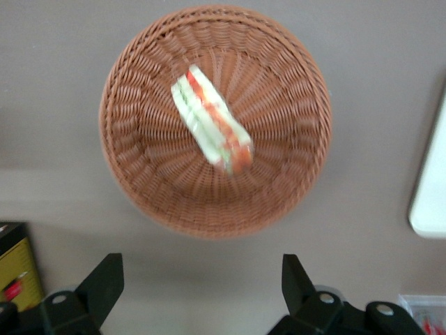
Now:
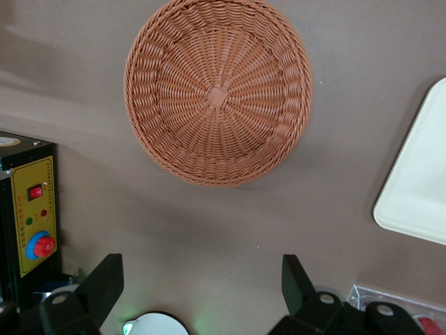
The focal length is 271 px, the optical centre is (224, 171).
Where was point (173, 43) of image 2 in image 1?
[151, 79]
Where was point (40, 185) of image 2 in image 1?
[16, 281]
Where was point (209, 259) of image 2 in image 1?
[237, 311]
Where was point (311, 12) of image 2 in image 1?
[307, 16]
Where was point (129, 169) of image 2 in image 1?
[124, 233]
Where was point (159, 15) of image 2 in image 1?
[131, 50]
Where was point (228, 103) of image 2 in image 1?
hidden
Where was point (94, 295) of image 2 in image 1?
on the gripper
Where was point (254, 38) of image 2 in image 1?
[247, 58]
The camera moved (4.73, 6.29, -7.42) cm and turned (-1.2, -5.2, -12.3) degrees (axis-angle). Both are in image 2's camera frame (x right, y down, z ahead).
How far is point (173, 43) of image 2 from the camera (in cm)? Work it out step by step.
Match in image 1: (151, 79)
Lens distortion: small
With the camera's turn undone = (151, 79) rotated by (1.2, 5.2, 12.3) degrees = (198, 64)
Shift in x = 198 − 173 = 25 px
Pixels from centre = 198 − 224 = -26 px
Depth = (focal length × move right − pixels from centre × move ahead) / shift = (271 × 4.73 − (-26) × (-7.42)) / 25 = (1281.83 − 192.92) / 25 = 1088.91 / 25 = 43.6 cm
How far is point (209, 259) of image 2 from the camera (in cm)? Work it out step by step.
Match in image 1: (237, 311)
Lens distortion: small
With the camera's turn undone = (237, 311) rotated by (1.2, 5.2, 12.3) degrees = (232, 307)
Shift in y = 307 − 259 = 48 px
Pixels from centre = 307 − 171 = 136 px
Depth = (focal length × move down − pixels from centre × move ahead) / shift = (271 × 6.29 − 136 × (-7.42)) / 48 = (1704.59 − (-1009.12)) / 48 = 2713.71 / 48 = 56.5 cm
